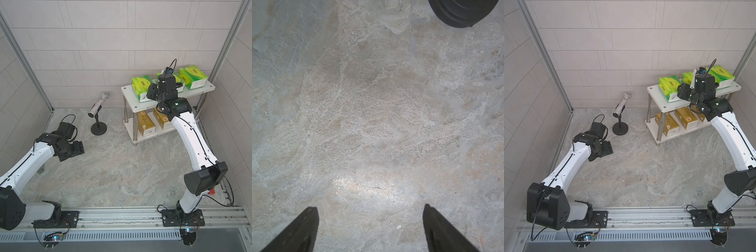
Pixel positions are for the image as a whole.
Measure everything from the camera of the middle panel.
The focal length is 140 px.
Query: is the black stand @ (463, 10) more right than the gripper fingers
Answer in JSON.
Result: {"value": true}
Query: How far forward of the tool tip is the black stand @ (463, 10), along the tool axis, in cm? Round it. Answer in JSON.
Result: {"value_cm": 17}
